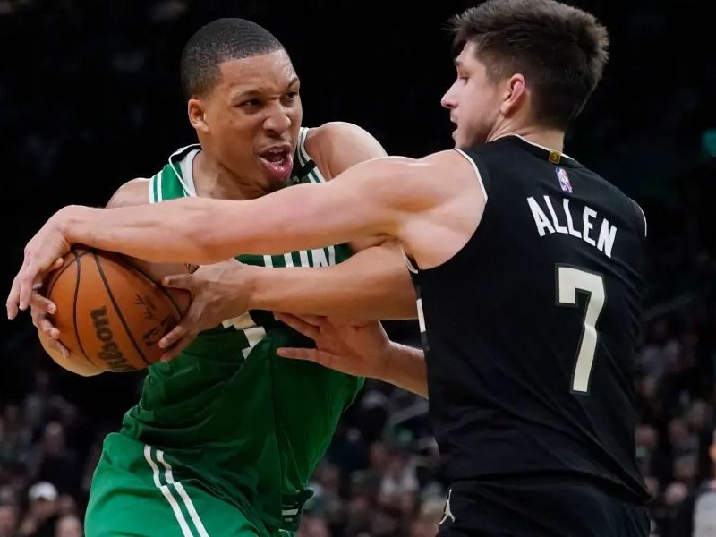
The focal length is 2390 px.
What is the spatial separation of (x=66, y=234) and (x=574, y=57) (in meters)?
1.51

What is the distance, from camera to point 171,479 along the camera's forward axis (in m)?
7.34

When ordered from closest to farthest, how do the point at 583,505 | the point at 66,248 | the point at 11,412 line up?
the point at 583,505 < the point at 66,248 < the point at 11,412

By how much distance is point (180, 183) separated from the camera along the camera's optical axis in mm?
7638

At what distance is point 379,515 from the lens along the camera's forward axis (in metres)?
17.2

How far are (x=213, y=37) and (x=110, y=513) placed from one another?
1.57 meters

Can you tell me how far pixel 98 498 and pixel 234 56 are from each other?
144cm

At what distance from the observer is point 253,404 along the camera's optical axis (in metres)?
7.39

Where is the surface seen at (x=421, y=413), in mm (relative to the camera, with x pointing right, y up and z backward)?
(546, -1242, -20414)

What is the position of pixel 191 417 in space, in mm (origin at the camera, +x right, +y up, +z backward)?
(-520, -464, -7445)

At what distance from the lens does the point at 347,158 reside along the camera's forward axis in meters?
7.55

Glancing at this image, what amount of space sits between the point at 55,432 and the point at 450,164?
13.2 metres

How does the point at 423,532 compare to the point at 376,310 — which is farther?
the point at 423,532

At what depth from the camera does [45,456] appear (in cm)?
1848

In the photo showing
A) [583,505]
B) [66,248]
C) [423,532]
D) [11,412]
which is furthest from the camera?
[11,412]

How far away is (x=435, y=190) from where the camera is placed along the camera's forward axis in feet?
19.3

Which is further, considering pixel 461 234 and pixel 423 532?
pixel 423 532

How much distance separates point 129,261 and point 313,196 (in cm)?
88

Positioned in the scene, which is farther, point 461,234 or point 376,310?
point 376,310

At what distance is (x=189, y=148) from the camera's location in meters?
7.93

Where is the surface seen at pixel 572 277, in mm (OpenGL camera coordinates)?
(527, -23, -5878)

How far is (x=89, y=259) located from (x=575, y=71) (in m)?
1.46

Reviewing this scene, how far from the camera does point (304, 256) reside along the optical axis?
745cm
